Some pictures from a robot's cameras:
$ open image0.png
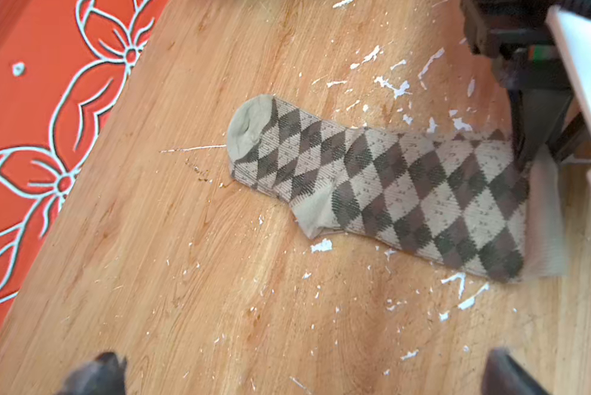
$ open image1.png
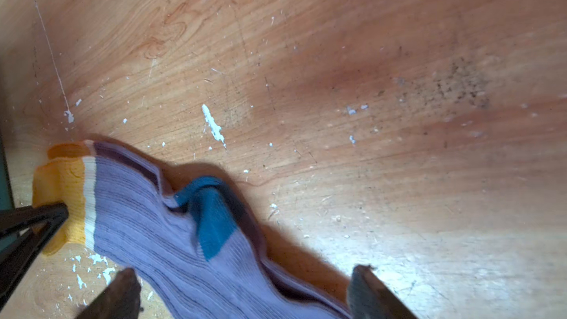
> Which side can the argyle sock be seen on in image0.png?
Right.
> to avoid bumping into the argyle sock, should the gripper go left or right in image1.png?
Right.
